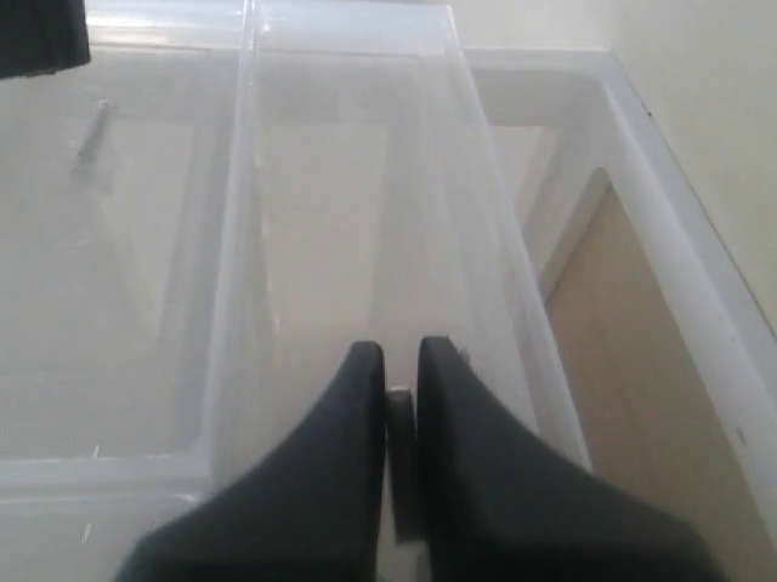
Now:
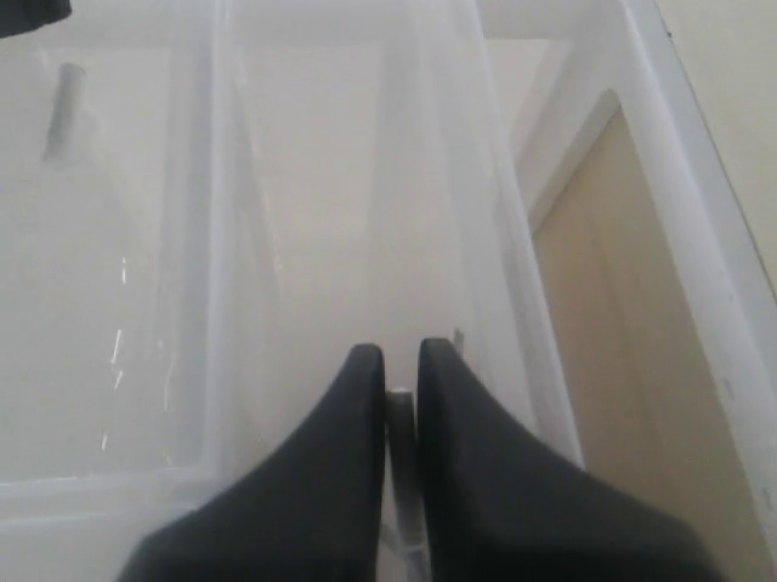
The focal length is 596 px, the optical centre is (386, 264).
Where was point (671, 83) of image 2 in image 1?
[656, 153]
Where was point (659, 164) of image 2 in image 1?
[652, 225]
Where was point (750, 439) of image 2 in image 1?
out of view
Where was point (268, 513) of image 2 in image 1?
on the gripper
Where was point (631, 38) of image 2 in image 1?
[616, 119]
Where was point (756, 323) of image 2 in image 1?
[761, 363]
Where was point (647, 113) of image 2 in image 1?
[636, 182]
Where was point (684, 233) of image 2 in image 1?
[681, 285]
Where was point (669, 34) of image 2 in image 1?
[650, 114]
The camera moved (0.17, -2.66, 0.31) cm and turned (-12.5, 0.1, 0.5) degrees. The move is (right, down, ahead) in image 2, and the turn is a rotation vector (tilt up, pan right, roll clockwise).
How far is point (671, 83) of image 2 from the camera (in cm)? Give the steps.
Same point in image 1: (656, 153)
Lens distortion: small
With the camera's turn undone = (656, 153) rotated by (12.5, -0.1, -0.5) degrees = (672, 8)
Shift in y = 8 - 83 = -75 px
Pixels from centre = 8 - 264 = -256 px
Depth = (focal length * move down - pixels from centre * move ahead) / shift = (596 * (-2.66) - (-256) * 0.31) / (-75) = (-1585.36 - (-79.36)) / (-75) = -1506 / (-75) = 20.1 cm
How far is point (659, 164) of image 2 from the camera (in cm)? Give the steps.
Same point in image 1: (652, 225)
Lens distortion: small
With the camera's turn undone = (652, 225) rotated by (12.5, -0.1, -0.5) degrees = (660, 88)
Shift in y = 88 - 164 = -76 px
Pixels from centre = 88 - 264 = -176 px
Depth = (focal length * move down - pixels from centre * move ahead) / shift = (596 * (-2.66) - (-176) * 0.31) / (-76) = (-1585.36 - (-54.56)) / (-76) = -1530.8 / (-76) = 20.1 cm
